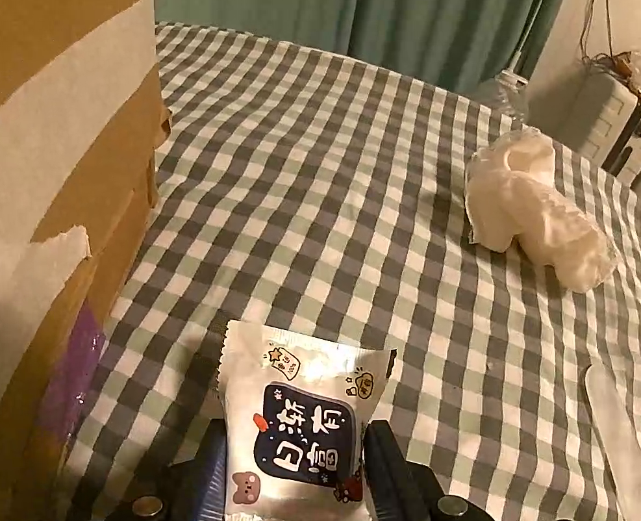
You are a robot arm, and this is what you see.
Prompt: what depth is the checked bed @ (314, 157) at
Give it in cm.
Response: 22.3 centimeters.

Prompt: If I'm looking through this camera, how far away is the crumpled white bag @ (534, 209), in cm?
Response: 17.7 centimeters.

Prompt: Checking: how far is the spot at (432, 91) from my camera right now, in cm?
Response: 29.1 centimeters.

Prompt: How far is the spot at (138, 475) from me, looking through this camera, in cm?
Response: 10.6 centimeters.

Prompt: Depth of the spot at (142, 123) from the viewer, in cm?
Response: 12.9 centimeters.

